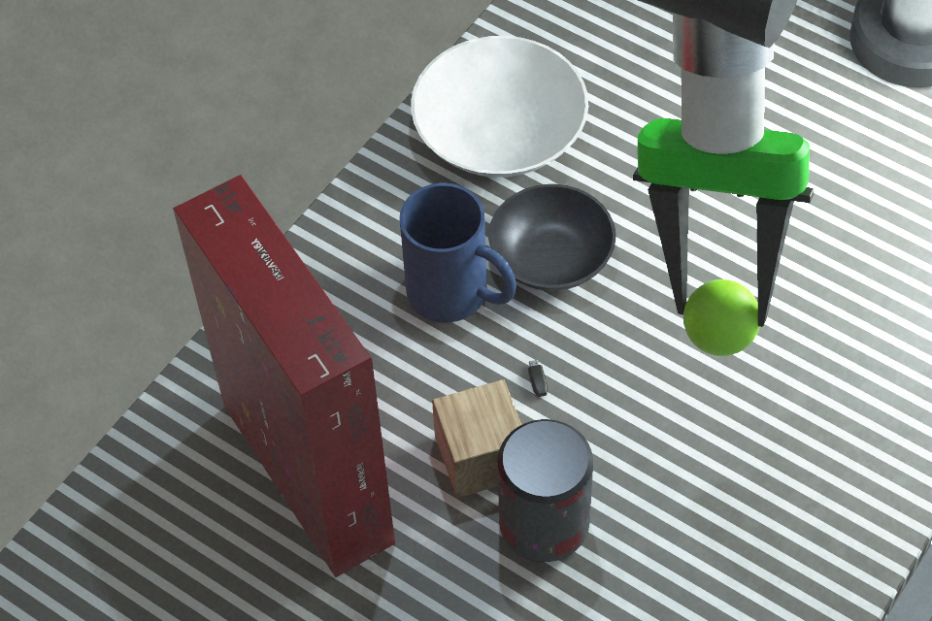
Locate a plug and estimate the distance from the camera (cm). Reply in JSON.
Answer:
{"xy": [538, 378], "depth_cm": 164.2}

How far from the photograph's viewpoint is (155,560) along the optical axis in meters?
1.567

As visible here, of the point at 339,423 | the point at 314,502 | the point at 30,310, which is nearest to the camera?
the point at 339,423

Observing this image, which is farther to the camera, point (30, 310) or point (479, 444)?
point (30, 310)

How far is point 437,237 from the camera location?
1.694 meters

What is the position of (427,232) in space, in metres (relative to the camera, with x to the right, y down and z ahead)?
(-0.034, -0.068, 1.683)

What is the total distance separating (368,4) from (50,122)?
0.508 meters

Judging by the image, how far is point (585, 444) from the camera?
1.491 m

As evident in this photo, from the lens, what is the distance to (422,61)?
9.362 ft

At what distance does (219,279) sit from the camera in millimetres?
1374

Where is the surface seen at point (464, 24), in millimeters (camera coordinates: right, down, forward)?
(-2, -429, 2891)

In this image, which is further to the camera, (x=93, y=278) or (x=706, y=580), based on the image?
(x=93, y=278)

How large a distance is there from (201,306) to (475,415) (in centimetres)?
24.0

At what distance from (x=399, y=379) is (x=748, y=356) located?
0.990ft

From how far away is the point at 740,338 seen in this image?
1.415m

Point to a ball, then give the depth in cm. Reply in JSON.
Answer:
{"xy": [721, 317], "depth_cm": 140.9}

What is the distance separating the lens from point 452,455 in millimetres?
1542

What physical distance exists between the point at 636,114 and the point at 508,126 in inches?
4.79

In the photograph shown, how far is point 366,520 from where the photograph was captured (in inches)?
59.37
